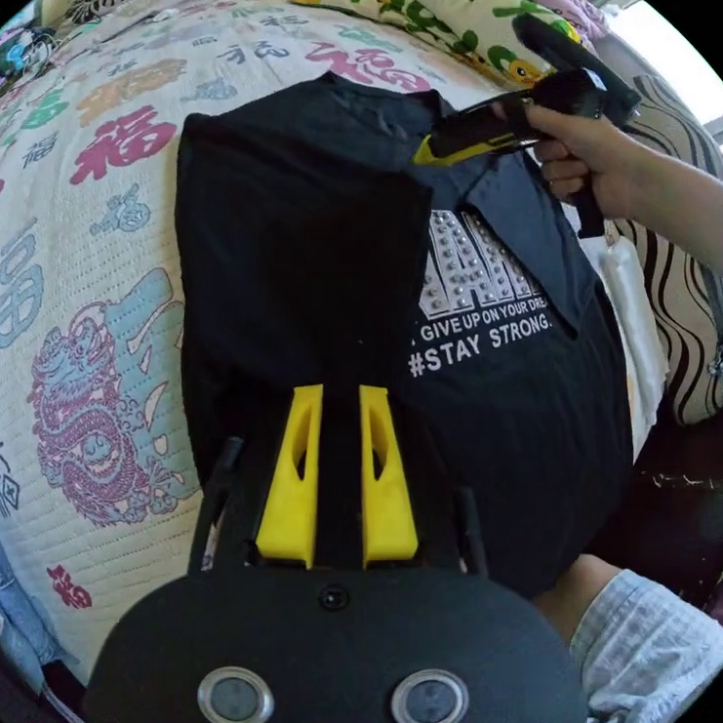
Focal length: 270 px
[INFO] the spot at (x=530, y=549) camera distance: 24.2 centimetres
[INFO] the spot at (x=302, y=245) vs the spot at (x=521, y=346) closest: the spot at (x=302, y=245)
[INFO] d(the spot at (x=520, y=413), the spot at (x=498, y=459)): 5.5 centimetres
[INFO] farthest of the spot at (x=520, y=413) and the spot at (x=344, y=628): the spot at (x=520, y=413)
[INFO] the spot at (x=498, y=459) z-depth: 23.8 centimetres
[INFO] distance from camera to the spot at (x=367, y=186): 24.5 centimetres
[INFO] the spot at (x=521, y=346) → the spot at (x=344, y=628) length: 29.9 centimetres
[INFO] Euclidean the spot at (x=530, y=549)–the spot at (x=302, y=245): 40.1 centimetres
